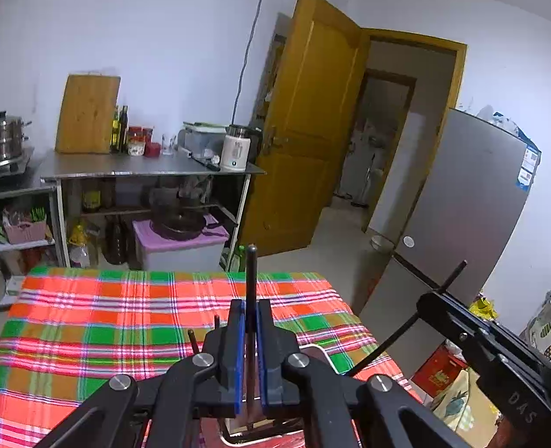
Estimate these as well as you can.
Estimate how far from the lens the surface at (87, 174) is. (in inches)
Approx. 36.0 inches.
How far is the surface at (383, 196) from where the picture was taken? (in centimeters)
Approx. 304.3 centimeters.
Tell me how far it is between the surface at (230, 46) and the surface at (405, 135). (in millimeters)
Approx. 2182 millimeters.
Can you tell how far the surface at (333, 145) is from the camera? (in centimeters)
Approx. 202.5 centimeters.
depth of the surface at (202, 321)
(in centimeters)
Approx. 47.1 centimeters.
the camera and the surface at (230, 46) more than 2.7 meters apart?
No.
